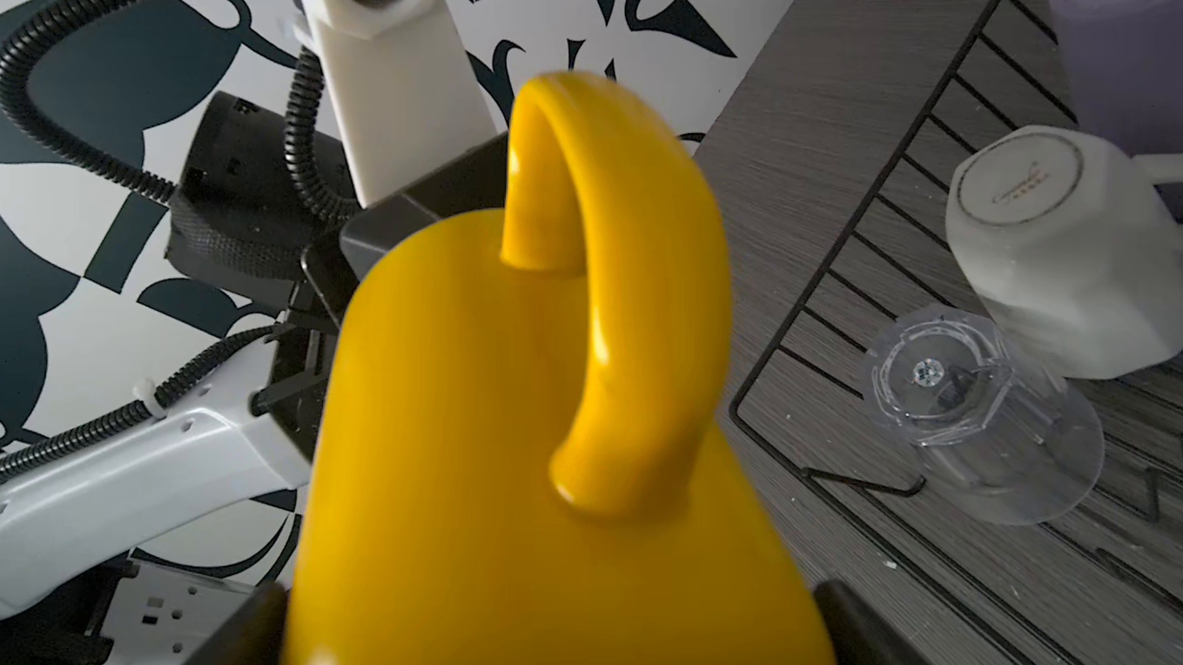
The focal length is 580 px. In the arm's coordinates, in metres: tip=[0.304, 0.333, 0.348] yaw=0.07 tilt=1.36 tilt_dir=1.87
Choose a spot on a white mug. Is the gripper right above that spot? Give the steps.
White mug: pixel (1072, 251)
Where the gripper would land: (561, 608)
Gap right in the image ~ 0.100 m
Gap up in the image ~ 0.143 m
Image right, in the arm's axes = (cos(yaw), sin(yaw)) = (cos(0.07), sin(0.07)) = (0.998, 0.070)
Image up, in the arm's axes = (-sin(yaw), cos(yaw)) = (-0.070, 0.998)
Move = gap right * image right + gap up * image up = 0.100 * (0.998, 0.070) + 0.143 * (-0.070, 0.998) = (0.090, 0.150) m
Target = tip + move = (0.304, 0.333) + (0.090, 0.150) = (0.394, 0.483) m
Length of the move = sqrt(0.090**2 + 0.150**2) = 0.175 m
Lined up (within 0.02 m)? 0.175 >= 0.02, so no
